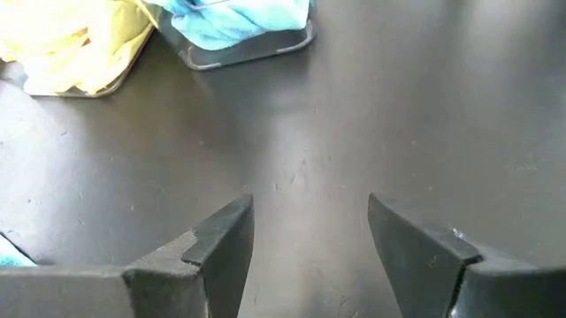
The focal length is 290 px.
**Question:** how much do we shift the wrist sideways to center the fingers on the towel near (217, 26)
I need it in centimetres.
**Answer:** left: 8

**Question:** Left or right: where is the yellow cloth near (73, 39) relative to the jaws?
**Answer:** left

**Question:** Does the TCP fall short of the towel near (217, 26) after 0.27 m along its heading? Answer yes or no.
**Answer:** no

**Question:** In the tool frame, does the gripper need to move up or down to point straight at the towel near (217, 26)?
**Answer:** up

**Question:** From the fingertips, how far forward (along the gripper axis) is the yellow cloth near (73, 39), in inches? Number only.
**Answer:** 8

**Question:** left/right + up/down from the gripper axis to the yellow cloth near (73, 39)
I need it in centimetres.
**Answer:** left: 22 / up: 7

